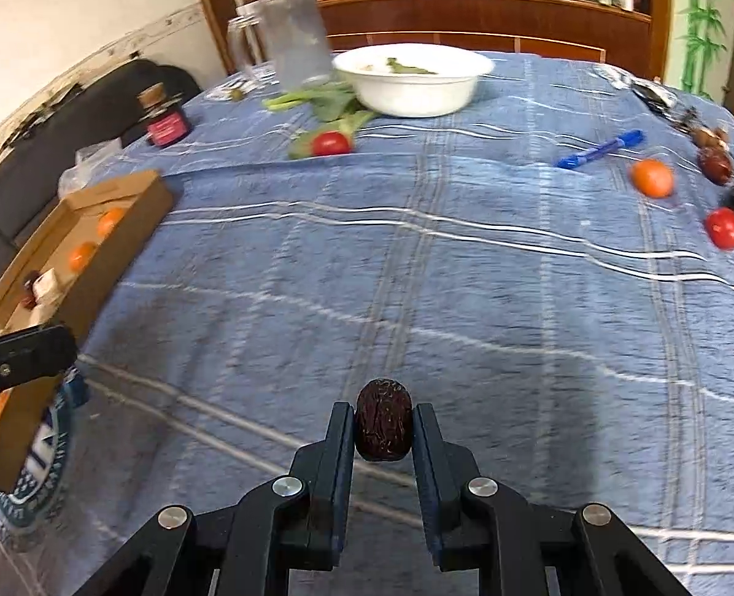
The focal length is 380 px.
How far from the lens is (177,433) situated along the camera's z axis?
0.547 feet

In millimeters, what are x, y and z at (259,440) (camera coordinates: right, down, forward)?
(-49, 64, 158)

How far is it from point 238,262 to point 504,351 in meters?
0.173

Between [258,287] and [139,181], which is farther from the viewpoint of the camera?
[139,181]

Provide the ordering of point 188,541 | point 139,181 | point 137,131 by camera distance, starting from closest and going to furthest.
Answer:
point 188,541 → point 139,181 → point 137,131

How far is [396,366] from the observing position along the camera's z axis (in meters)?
0.171

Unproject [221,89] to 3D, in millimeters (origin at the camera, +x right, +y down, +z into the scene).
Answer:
(-248, -355, 536)

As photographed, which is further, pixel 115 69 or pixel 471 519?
pixel 115 69

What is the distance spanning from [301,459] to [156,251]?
255 mm

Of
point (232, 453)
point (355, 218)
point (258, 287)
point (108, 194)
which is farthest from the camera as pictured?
point (108, 194)

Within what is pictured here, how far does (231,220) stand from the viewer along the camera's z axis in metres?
0.275

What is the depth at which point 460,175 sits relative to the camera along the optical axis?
10.02 inches

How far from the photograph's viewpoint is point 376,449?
0.107 meters

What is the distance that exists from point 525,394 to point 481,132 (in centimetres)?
23.8

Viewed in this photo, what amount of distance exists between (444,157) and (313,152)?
104mm

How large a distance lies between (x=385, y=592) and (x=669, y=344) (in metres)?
0.172

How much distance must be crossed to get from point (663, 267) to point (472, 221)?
0.406ft

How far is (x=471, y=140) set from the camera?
28.8 centimetres

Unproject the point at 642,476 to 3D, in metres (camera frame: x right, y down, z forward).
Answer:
(0.112, 0.071, 0.110)

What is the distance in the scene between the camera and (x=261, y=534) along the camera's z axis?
0.061 meters

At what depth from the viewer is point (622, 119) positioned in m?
0.289

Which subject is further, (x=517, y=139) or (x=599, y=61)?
(x=599, y=61)

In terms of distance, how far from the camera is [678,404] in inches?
4.83
